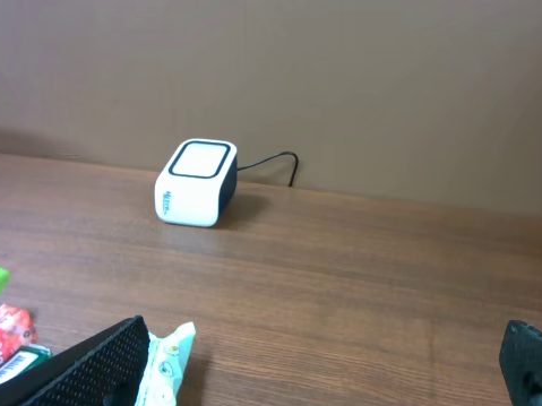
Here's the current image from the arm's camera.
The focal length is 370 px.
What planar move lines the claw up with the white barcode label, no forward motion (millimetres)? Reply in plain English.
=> Jog 214 mm to the left and 136 mm down.
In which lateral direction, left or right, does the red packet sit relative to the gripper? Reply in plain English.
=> It's left for the red packet.
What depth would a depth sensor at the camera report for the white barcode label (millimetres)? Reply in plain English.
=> That's 253 mm.
